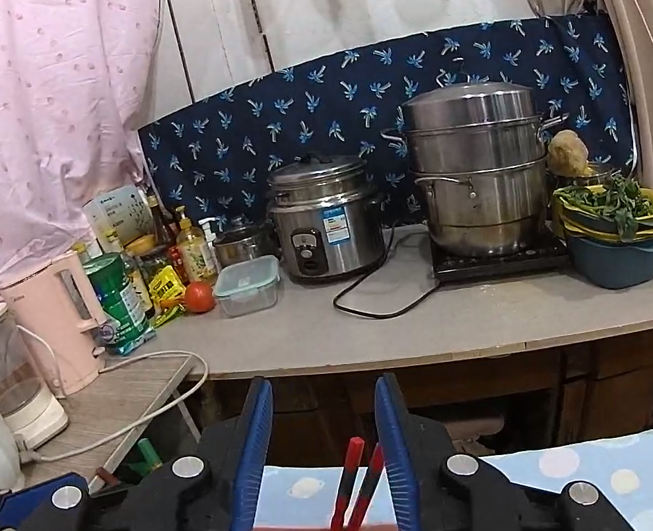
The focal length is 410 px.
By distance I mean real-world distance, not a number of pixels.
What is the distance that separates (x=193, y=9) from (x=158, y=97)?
324mm

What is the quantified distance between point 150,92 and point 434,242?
104.4 centimetres

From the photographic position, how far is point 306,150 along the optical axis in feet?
3.672

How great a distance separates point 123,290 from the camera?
81.4 centimetres

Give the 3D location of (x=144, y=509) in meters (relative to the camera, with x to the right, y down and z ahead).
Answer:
(-0.033, 0.044, 0.060)

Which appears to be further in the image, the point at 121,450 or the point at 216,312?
the point at 216,312

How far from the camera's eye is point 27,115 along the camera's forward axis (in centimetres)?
77.3

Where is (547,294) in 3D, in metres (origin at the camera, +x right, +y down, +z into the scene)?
(0.396, 0.048, 0.660)

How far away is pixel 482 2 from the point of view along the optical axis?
95.7cm

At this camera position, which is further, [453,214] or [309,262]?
[309,262]

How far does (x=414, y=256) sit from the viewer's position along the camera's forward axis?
38.28 inches

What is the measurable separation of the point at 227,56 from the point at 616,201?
113.1 centimetres

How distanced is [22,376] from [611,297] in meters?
1.064

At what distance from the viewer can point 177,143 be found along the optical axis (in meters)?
1.184

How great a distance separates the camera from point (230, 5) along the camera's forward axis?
3.542 feet

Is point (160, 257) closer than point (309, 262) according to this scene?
No

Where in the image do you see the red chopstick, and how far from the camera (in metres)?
(344,505), 0.227 metres

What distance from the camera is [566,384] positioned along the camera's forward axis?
71.2 centimetres
